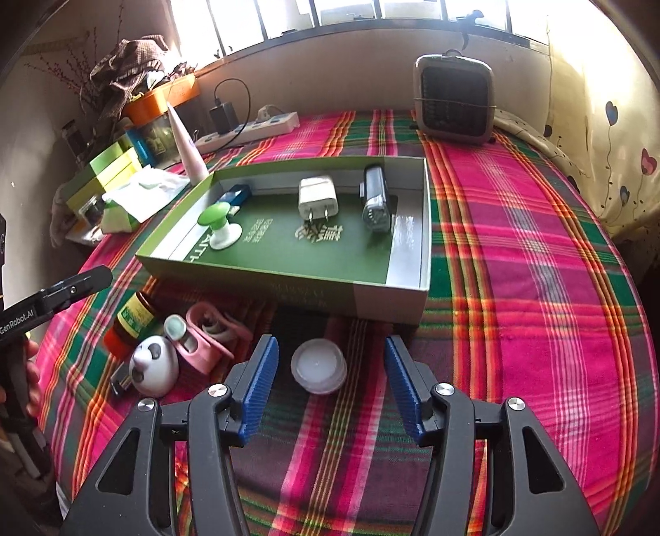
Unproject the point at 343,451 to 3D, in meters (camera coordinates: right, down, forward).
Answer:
(0.008, 0.087, 0.105)

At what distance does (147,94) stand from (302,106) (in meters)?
0.41

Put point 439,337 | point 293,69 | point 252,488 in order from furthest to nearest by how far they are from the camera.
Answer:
point 293,69, point 439,337, point 252,488

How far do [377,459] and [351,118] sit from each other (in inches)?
20.56

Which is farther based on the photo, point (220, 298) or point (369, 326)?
point (220, 298)

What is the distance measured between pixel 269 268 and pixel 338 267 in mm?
54

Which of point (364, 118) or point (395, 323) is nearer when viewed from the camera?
point (395, 323)

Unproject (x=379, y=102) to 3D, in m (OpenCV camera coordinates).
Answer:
(0.113, -0.386, 0.458)

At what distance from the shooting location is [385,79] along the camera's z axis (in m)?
0.41

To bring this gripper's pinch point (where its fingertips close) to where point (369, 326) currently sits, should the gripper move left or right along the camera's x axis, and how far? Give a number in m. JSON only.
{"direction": "right", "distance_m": 0.023}

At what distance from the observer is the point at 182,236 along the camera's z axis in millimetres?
241

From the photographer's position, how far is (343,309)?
14.9 centimetres

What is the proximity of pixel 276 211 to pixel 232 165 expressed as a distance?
0.19m

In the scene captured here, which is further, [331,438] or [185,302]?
[185,302]

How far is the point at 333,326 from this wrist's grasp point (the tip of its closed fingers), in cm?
2.4

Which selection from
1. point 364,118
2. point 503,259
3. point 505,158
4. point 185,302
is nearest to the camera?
point 503,259

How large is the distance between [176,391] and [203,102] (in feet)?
2.54

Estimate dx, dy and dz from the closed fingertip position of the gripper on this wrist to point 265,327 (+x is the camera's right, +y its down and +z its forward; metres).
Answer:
(-0.042, -0.003, 0.031)

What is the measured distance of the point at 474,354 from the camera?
4.81 inches

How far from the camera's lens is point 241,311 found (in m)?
0.17

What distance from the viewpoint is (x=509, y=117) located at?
1.083 ft

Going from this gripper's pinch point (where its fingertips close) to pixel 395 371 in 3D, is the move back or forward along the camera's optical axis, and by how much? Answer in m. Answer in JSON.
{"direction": "back", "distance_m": 0.035}

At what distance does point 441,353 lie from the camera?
12.8 centimetres

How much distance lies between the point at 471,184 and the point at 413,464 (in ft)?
0.83

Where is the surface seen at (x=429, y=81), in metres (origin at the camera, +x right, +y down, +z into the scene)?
(0.138, -0.266, 0.250)

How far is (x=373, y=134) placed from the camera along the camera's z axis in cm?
34.8

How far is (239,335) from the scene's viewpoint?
0.15 meters
